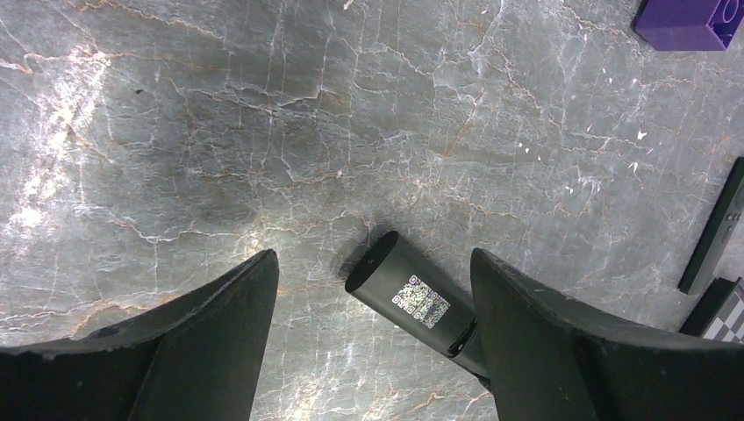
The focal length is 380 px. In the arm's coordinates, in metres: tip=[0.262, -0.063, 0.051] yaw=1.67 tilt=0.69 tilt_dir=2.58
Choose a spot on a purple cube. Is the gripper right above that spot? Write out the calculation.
Purple cube: pixel (683, 25)
Spot straight below the gripper: (333, 222)
Error right in the image ≈ 0.196 m
Error up in the image ≈ 0.093 m
Image right, in the arm's axes = (cos(yaw), sin(yaw)) = (cos(1.67), sin(1.67)) = (-0.099, 0.995)
Image up, in the arm's axes = (-sin(yaw), cos(yaw)) = (-0.995, -0.099)
Move = error right × image right + error up × image up = 0.196 × (-0.099, 0.995) + 0.093 × (-0.995, -0.099) = (-0.112, 0.186) m
New position = tip + move = (0.262, -0.063) + (-0.112, 0.186) = (0.150, 0.123) m
Distance to move = √((-0.112)² + 0.186²) = 0.217 m
Lined up (within 0.02 m)? 0.217 ≥ 0.02, so no
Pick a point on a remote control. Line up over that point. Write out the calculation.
Remote control: pixel (726, 212)
Spot straight below the gripper: (333, 222)
Error right in the image ≈ 0.410 m
Error up in the image ≈ -0.062 m (measured in the arm's xy plane; from this camera angle, the point appears above the landing spot)
Image right, in the arm's axes = (cos(yaw), sin(yaw)) = (cos(1.67), sin(1.67)) = (-0.099, 0.995)
Image up, in the arm's axes = (-sin(yaw), cos(yaw)) = (-0.995, -0.099)
Move = error right × image right + error up × image up = 0.410 × (-0.099, 0.995) + (-0.062) × (-0.995, -0.099) = (0.021, 0.414) m
New position = tip + move = (0.262, -0.063) + (0.021, 0.414) = (0.283, 0.351) m
Distance to move = √(0.021² + 0.414²) = 0.415 m
Lined up already (within 0.02 m)? 0.415 ≥ 0.02, so no
